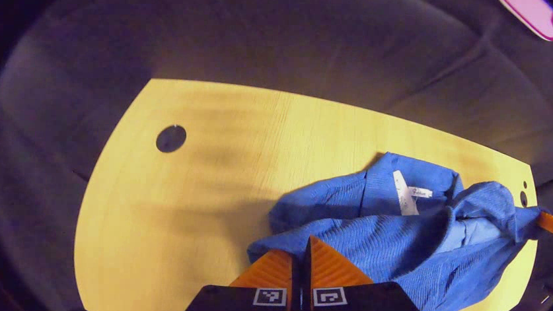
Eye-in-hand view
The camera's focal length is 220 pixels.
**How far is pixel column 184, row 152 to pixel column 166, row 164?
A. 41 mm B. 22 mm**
A. 41 mm

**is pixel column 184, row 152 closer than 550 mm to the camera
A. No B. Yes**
B. Yes

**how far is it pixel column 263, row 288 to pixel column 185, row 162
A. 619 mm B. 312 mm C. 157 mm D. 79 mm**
B. 312 mm

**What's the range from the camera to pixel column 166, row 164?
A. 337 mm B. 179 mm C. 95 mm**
A. 337 mm

